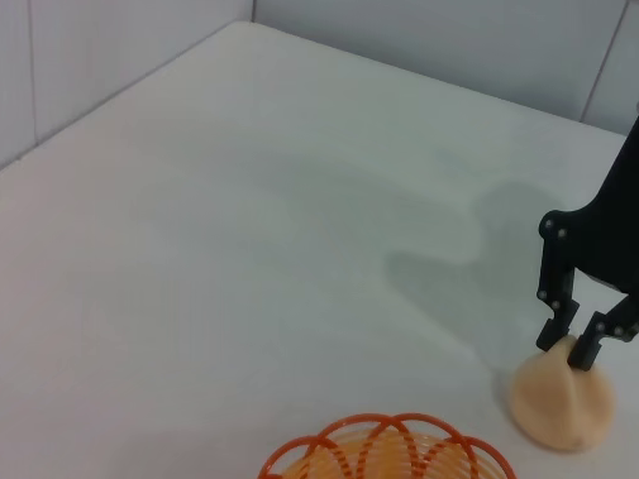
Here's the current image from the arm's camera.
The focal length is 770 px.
Can I get the width of the small pale peach pastry at (x=563, y=400)?
(1) 5.9 cm
(2) 3.2 cm
(3) 1.8 cm
(4) 10.9 cm
1
Checking: how far is the small pale peach pastry at (x=563, y=400) from my camera right now?
(1) 43.8 cm
(2) 22.7 cm
1
